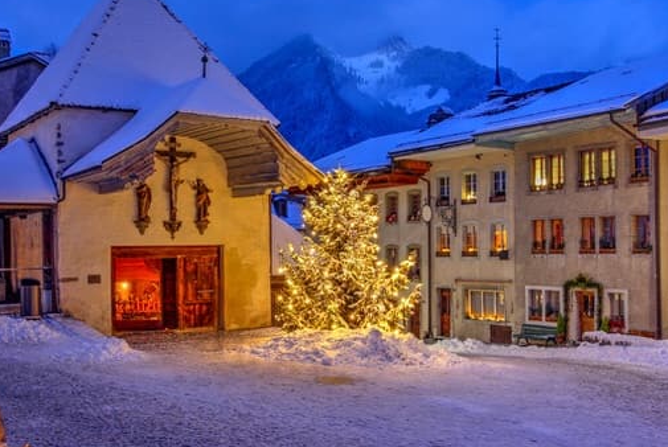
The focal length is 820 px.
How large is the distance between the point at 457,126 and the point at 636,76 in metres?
8.57

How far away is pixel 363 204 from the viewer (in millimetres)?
19115

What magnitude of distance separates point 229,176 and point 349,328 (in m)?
6.34

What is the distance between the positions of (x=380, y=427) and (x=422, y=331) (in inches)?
1110

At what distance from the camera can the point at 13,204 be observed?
64.0 ft

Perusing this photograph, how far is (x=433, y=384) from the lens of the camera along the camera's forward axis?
45.9ft

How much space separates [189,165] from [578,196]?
16.0 m

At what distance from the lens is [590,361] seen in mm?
18495

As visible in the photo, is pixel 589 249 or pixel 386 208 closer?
pixel 589 249

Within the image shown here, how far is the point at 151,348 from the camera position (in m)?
19.0

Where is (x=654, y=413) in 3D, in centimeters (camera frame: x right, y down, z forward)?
(455, 270, 1176)

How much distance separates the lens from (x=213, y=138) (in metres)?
21.6

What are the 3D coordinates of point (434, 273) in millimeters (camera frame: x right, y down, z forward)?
(4613, 2279, 37759)

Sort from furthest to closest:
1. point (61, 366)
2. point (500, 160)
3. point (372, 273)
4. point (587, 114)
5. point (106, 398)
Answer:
point (500, 160)
point (587, 114)
point (372, 273)
point (61, 366)
point (106, 398)

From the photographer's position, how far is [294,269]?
19481mm

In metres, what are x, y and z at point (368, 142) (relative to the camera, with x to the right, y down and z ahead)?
(1.94, -4.61, 46.54)

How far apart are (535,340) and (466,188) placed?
332 inches

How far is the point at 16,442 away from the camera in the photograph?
9.26 m

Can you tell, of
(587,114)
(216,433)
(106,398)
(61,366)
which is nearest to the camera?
(216,433)

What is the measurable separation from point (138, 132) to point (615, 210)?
18212 mm

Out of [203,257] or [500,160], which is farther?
[500,160]

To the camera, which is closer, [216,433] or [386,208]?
[216,433]

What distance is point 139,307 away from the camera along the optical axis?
26.0 m
